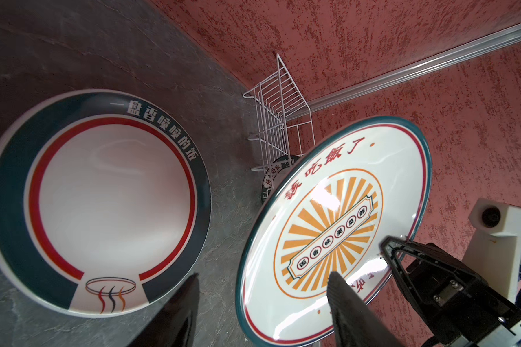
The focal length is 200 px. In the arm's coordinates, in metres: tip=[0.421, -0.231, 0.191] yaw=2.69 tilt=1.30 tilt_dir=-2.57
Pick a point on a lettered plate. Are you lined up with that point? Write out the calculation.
Lettered plate: at (99, 216)
Going straight down, the gripper lands at: (88, 287)
Error right in the picture: about -0.006 m (as if seen from straight overhead; perspective puts the point's pixel right of the landing spot)
Error up in the picture: about 0.055 m
Picture right, in the arm's axes = (cos(yaw), sin(yaw)) = (cos(2.69), sin(2.69)) = (-0.900, 0.436)
Picture up, in the arm's axes = (-sin(yaw), cos(yaw)) = (-0.436, -0.900)
Move = error right * picture right + error up * picture up = -0.006 * (-0.900, 0.436) + 0.055 * (-0.436, -0.900) = (-0.019, -0.052) m
Goal = tip + move = (0.421, -0.231) + (-0.019, -0.052) = (0.402, -0.283) m
Distance to move = sqrt((-0.019)^2 + (-0.052)^2) = 0.055 m
Lined up (within 0.02 m)? 0.055 >= 0.02, so no
